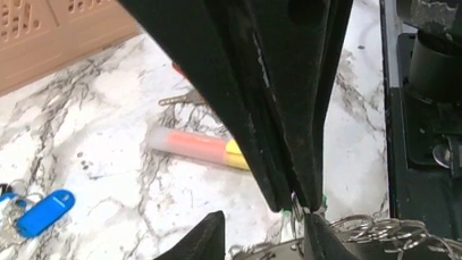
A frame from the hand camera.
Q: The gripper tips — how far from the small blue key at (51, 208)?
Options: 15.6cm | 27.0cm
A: 27.0cm
